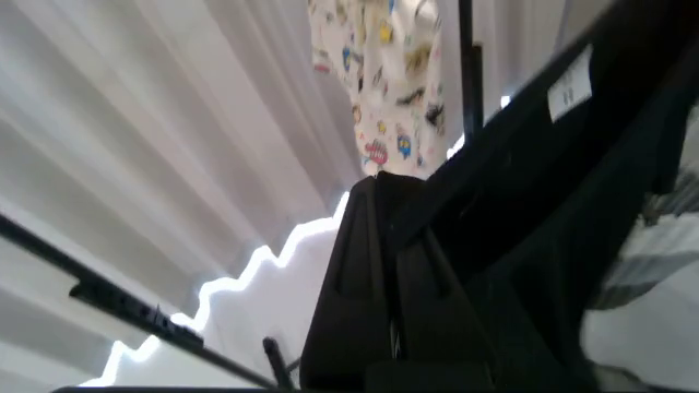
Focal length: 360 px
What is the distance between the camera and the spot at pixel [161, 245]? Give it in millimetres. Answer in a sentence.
The spot at pixel [161, 245] has a depth from the camera of 1344 mm.
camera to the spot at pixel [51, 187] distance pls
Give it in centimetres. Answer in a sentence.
The distance between the lens and the spot at pixel [51, 187] is 102.5 cm.
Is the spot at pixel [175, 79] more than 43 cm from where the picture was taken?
yes
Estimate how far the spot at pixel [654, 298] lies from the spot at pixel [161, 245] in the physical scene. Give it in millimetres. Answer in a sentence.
Measured point to point, the spot at pixel [161, 245] and the spot at pixel [654, 298] are 1578 mm apart.
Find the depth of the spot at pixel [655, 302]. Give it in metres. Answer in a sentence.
Measured from the camera, the spot at pixel [655, 302] is 0.922 m away.
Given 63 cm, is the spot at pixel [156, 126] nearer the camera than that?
no
